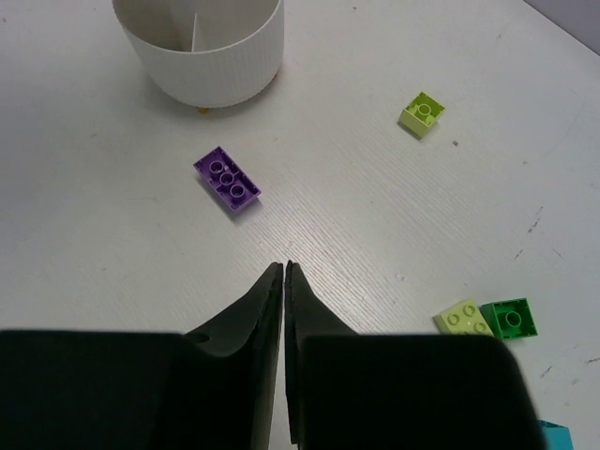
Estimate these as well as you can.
Depth estimate for pixel (508, 180), please. -> 370 mm
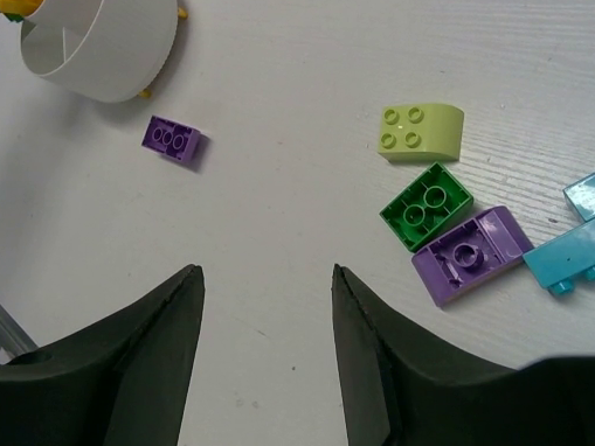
Depth estimate for pixel (310, 214), please. -> 342 mm
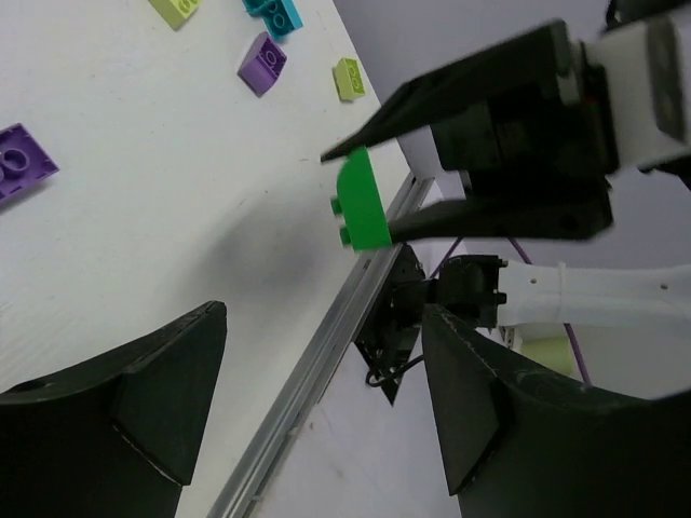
Depth estimate for pixel (581, 110), please. -> 176 mm
